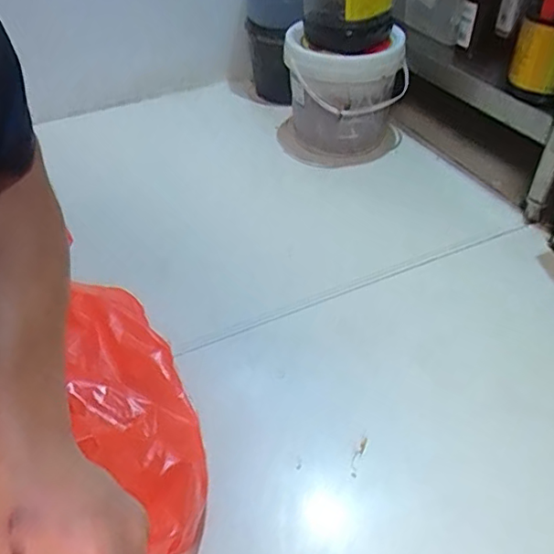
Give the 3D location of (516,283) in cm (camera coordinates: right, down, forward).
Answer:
(37.0, 1.1, 84.3)

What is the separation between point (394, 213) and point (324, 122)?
9.23 inches

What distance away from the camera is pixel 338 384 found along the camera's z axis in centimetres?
73.2

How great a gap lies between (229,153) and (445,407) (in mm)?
903

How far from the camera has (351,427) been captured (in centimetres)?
67.8

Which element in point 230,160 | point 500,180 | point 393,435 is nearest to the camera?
point 393,435

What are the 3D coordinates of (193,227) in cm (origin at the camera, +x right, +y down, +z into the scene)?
(-21.3, -12.7, 139.7)

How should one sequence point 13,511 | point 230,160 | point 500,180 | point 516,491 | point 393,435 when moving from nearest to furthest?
point 13,511, point 516,491, point 393,435, point 500,180, point 230,160

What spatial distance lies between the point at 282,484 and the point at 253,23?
1054 mm

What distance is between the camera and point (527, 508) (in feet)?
1.89

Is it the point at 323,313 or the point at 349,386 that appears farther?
the point at 323,313

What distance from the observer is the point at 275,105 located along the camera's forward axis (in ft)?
4.25

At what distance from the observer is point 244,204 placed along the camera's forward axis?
1.36 meters

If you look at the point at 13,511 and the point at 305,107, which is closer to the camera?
the point at 13,511

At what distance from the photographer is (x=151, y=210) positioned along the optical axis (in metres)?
1.42

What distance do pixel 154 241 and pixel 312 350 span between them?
2.498ft

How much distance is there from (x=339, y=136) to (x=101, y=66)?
70.2 centimetres

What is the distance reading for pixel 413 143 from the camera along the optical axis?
1211 mm

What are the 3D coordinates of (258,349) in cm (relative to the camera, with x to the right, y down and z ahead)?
(-2.7, 10.6, 79.7)

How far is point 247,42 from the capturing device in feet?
4.30

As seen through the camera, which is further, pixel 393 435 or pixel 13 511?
pixel 393 435

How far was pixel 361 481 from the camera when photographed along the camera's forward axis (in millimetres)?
631

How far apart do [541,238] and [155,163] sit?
0.94 meters
